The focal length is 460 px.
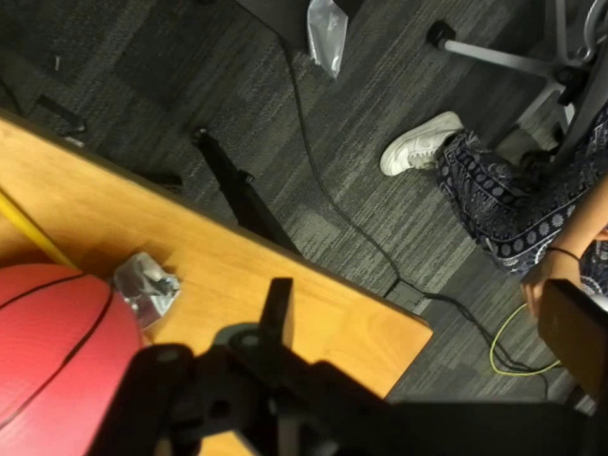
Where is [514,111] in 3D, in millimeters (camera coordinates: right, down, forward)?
(699, -386, 1505)

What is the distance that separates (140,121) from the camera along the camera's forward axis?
118.2cm

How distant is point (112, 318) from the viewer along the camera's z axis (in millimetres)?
273

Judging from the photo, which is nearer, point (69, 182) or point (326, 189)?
point (69, 182)

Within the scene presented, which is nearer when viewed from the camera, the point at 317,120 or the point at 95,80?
the point at 95,80

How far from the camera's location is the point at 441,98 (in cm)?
140.3

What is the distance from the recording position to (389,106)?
4.462 ft

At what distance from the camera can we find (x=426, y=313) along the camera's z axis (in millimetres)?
1791

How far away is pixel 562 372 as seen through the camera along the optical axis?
2.186 meters

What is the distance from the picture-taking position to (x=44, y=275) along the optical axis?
270mm

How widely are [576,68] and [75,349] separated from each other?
1.389 metres

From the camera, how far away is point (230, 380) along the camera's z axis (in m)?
0.111

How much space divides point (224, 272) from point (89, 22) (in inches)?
37.67

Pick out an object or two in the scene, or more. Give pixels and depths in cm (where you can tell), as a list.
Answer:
- person (582, 202)
- ball (28, 363): 23.7 cm
- pencil (19, 215): 29.3 cm

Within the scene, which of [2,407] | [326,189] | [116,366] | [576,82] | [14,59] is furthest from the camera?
[326,189]

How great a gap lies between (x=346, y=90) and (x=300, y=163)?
0.244 metres

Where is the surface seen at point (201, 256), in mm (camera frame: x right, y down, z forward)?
(-75, 21, 345)

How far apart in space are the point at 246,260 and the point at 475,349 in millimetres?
1844
